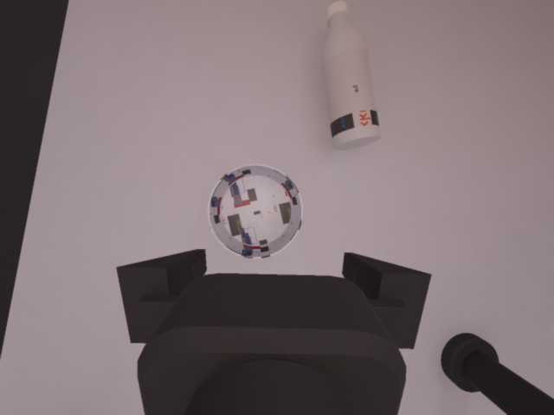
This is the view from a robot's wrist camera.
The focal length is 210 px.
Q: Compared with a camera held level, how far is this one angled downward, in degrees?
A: 85
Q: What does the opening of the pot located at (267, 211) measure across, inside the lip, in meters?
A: 0.120
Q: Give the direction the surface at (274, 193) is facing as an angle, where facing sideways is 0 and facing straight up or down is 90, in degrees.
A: 90
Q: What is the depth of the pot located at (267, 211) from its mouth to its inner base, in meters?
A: 0.048
